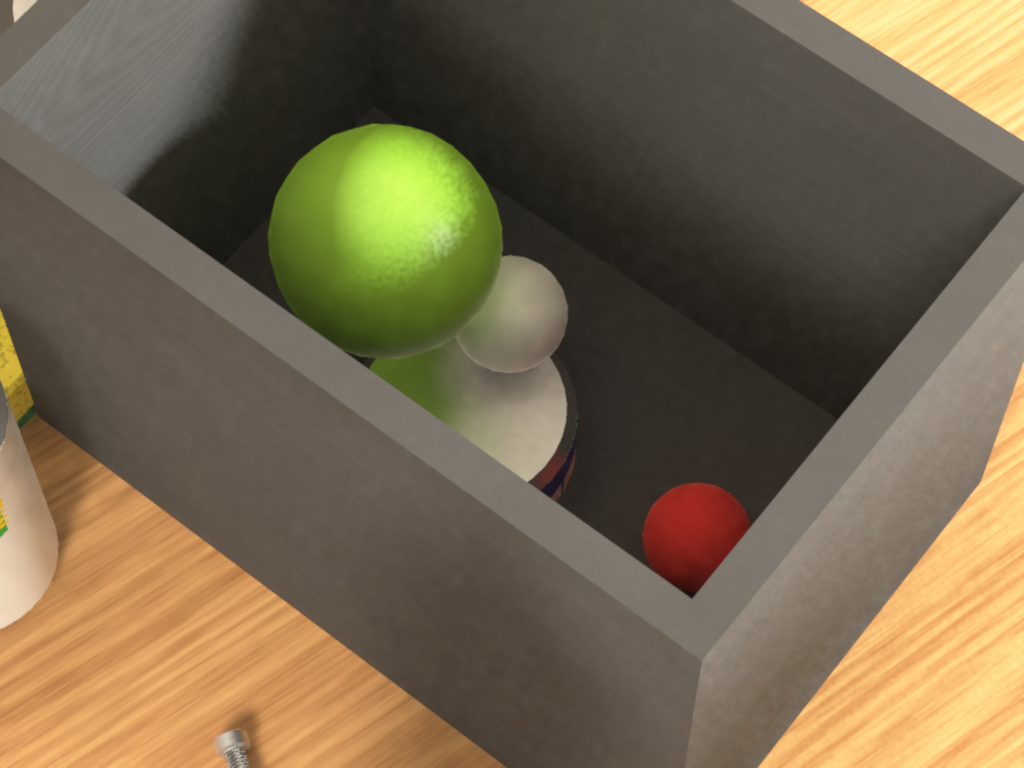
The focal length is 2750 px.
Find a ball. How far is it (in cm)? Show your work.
Location: (517, 319)
Edges: (490, 369), (547, 271)
Size in pixels = sqrt((547 - 490)^2 + (369 - 271)^2) = 113 px
Real size: about 4.1 cm
Depth = focal length * real size / size in pixels = 2750 * 4.1 / 113 = 99.8 cm
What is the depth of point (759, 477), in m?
1.040
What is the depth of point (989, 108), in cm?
111.8
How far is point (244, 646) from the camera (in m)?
1.013
